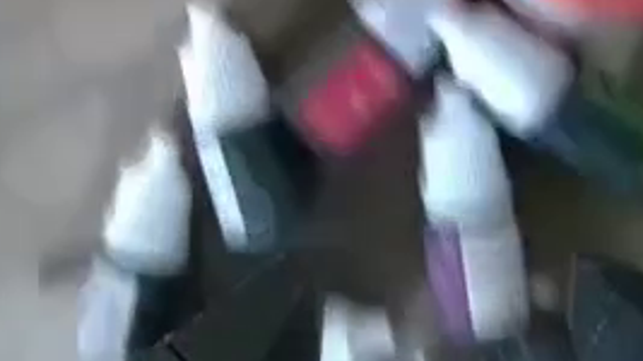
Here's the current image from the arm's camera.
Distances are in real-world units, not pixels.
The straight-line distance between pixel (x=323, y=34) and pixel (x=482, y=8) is 3.7 cm.
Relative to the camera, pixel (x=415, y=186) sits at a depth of 16.7 cm.
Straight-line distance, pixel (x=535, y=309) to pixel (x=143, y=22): 10.6 cm.
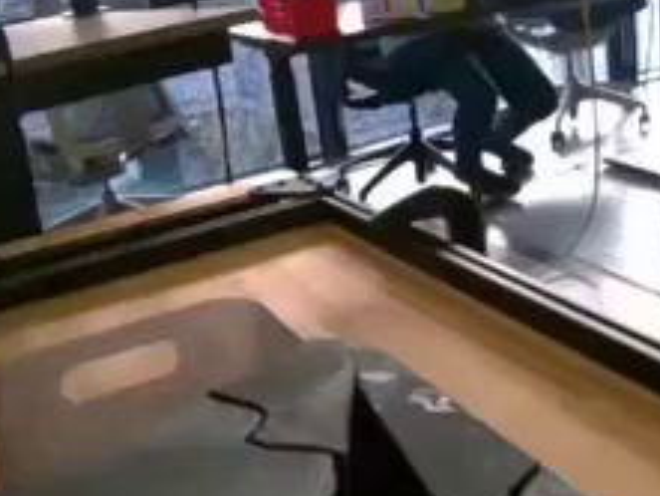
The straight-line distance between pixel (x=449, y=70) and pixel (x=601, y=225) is 69.9 cm.
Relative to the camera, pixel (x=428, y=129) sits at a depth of 363.4 cm.
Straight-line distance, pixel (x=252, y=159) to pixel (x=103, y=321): 275.8 cm.
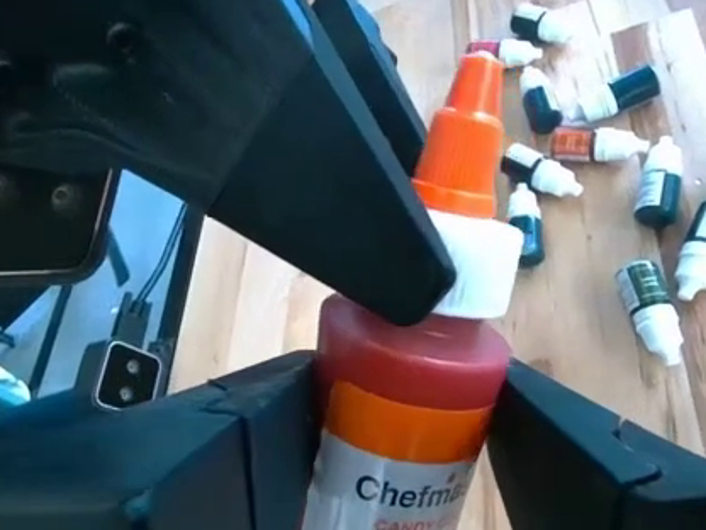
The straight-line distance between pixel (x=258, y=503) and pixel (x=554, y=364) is 23.3 cm.
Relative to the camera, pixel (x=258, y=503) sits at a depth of 6.3 cm.
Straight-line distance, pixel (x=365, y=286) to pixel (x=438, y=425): 2.5 cm.
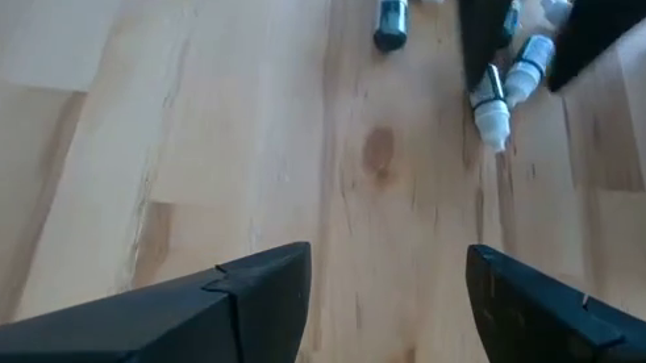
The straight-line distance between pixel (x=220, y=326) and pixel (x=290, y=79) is 19.4 cm.
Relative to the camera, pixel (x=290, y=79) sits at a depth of 24.0 cm.
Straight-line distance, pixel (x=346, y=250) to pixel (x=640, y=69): 22.2 cm.
